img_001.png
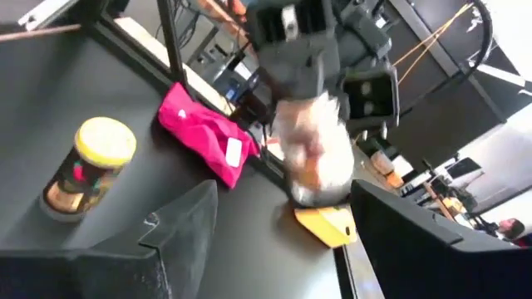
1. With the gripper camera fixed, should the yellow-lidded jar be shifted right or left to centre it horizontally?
Right.
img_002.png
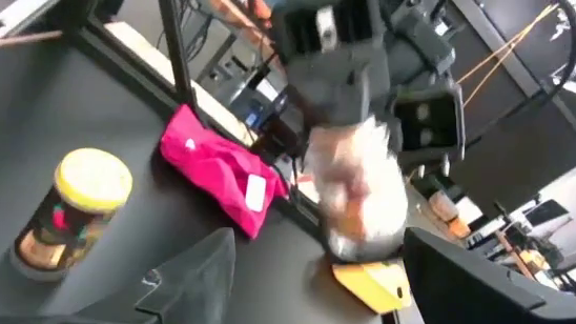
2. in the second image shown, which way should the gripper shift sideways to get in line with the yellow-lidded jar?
Left.
